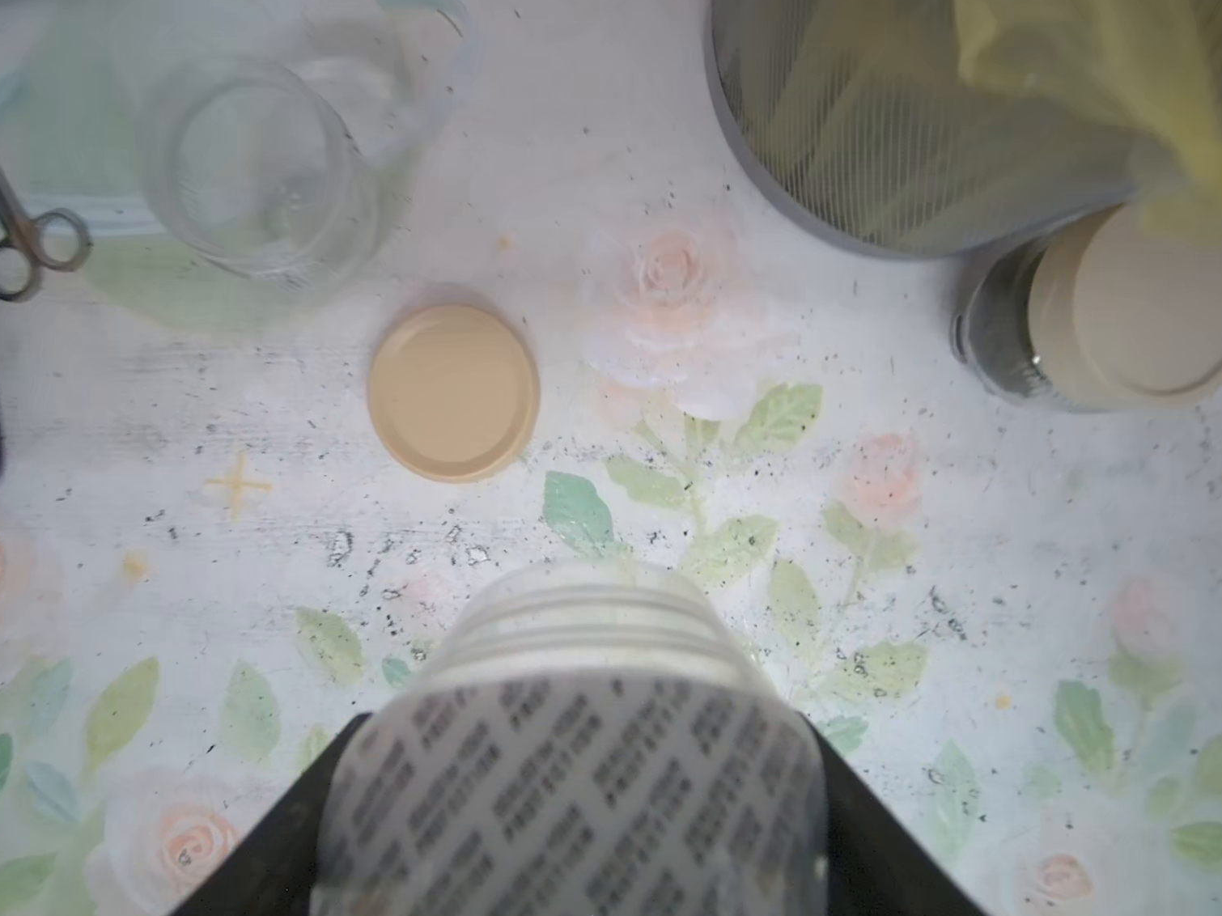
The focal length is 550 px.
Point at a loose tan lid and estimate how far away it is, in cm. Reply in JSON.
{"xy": [451, 395], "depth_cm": 26.2}
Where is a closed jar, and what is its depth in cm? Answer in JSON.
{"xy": [1135, 314], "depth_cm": 21.7}
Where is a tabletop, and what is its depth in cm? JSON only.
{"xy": [1002, 557], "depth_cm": 28.8}
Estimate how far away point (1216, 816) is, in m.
0.291
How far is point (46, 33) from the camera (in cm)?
27.8
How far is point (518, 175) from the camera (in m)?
0.282
